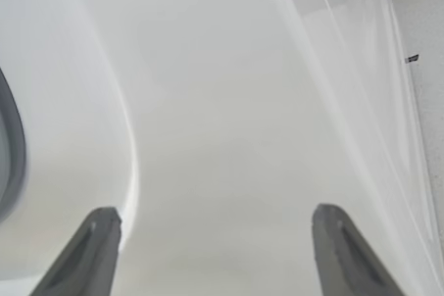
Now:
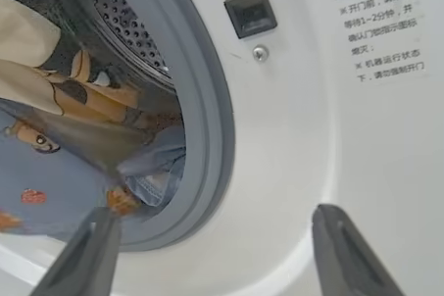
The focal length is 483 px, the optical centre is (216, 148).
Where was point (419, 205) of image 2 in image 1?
[229, 111]
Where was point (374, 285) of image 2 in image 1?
on the gripper
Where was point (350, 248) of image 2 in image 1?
on the gripper
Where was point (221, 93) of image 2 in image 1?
out of view
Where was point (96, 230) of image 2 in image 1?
on the gripper
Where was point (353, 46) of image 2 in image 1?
out of view
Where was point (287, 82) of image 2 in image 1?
out of view
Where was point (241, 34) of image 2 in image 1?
out of view
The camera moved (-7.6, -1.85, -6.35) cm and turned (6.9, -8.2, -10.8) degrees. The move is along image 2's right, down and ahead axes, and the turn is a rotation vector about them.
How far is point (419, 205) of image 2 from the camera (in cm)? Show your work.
Same point in image 1: (229, 111)
Lens distortion: small
Without the rotation = (229, 111) rotated by (-6.9, 8.2, 10.8) degrees = (300, 179)
Parallax in x = 300 − 419 = -119 px
Pixels from centre = 300 − 216 = 84 px
Depth = (focal length × move right − pixels from centre × move ahead) ÷ parallax = (483 × (-7.6) − 84 × (-6.35)) ÷ (-119) = (-3670.8 − (-533.4)) ÷ (-119) = -3137.4 ÷ (-119) = 26.4 cm
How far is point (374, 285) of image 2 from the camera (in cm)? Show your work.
Same point in image 1: it moves with the camera, so can't triangulate
Estimated depth ≈ 8.0 cm
